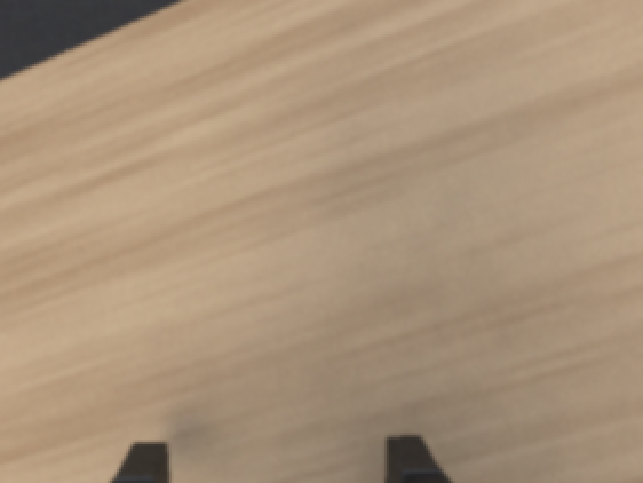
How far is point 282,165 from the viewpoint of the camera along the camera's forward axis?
0.15 metres

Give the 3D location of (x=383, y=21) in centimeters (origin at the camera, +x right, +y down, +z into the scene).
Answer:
(1.4, -5.3, 15.7)

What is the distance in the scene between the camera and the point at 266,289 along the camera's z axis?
0.15 m

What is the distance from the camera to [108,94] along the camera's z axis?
16.6 cm

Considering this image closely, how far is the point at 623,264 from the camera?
13.5 centimetres

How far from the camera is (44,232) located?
16.0 centimetres

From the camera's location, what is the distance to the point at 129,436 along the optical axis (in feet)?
0.47

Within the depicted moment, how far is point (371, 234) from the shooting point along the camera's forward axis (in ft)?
0.48

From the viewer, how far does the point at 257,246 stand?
14.9cm

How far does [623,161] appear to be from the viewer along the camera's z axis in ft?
0.46
